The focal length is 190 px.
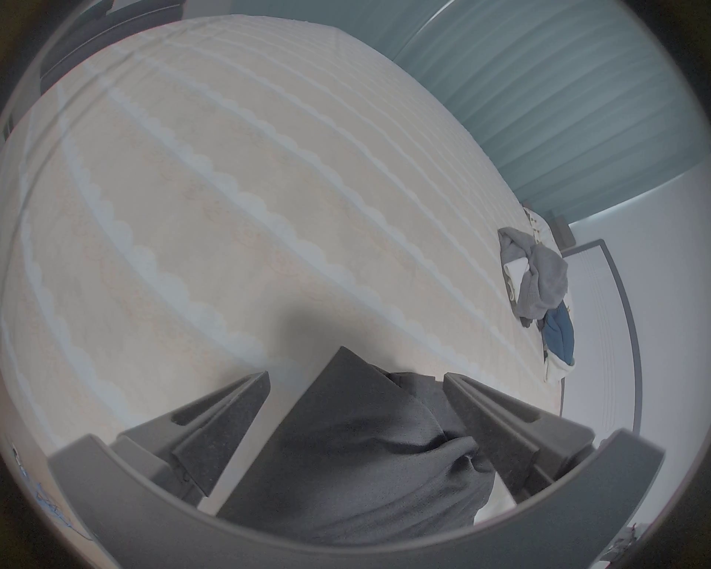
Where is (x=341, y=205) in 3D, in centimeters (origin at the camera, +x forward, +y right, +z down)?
(16.4, -1.1, -7.0)

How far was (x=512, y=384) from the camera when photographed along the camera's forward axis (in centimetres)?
26.4

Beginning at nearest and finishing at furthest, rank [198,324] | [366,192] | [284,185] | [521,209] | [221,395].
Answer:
1. [221,395]
2. [198,324]
3. [284,185]
4. [366,192]
5. [521,209]

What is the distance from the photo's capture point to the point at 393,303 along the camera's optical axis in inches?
6.52

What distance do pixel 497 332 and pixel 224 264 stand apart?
36.3 cm

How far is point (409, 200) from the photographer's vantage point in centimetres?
21.9

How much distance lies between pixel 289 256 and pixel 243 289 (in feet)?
0.125

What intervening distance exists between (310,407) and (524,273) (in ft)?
1.445

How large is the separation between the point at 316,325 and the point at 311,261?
0.046 meters

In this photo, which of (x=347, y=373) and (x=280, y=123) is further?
(x=280, y=123)

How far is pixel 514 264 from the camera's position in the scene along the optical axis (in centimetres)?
32.0

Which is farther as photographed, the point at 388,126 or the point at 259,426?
the point at 388,126

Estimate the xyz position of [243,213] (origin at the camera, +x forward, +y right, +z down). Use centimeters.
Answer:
(11.9, -7.8, -5.0)

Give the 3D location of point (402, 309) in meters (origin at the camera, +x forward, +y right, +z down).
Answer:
(0.169, 0.044, 0.022)

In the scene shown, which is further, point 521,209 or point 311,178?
point 521,209

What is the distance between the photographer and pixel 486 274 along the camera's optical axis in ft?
0.929

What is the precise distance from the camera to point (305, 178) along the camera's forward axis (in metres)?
0.152

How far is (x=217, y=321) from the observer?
0.098 m

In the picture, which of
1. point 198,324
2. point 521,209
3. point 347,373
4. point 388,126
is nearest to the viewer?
point 198,324

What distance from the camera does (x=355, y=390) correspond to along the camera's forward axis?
11.6cm

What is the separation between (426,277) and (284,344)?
0.500 ft

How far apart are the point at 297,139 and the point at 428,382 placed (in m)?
0.248

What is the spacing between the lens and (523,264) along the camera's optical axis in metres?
0.322
